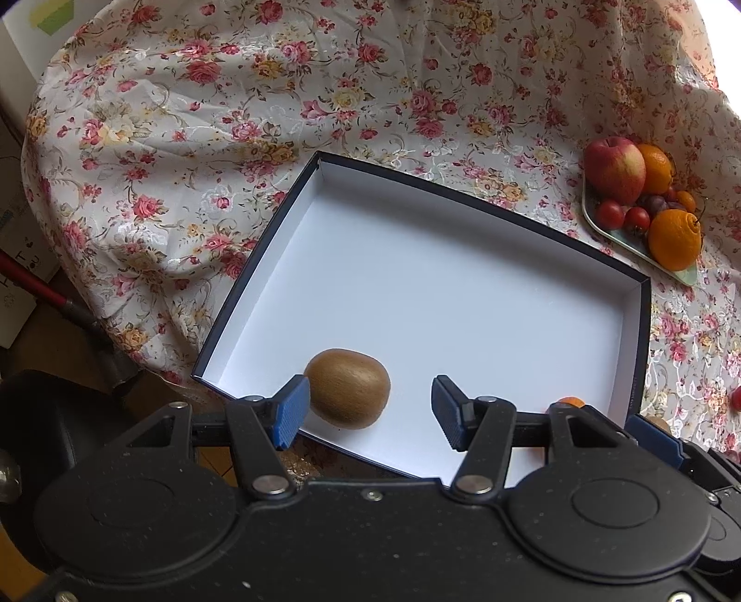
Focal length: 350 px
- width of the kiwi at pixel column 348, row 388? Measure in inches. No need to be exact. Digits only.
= 2
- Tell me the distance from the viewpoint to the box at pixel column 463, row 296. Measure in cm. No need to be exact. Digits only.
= 27
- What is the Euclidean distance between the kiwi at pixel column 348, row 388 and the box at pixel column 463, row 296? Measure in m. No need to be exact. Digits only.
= 0.12
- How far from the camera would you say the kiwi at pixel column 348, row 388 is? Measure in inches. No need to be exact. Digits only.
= 8
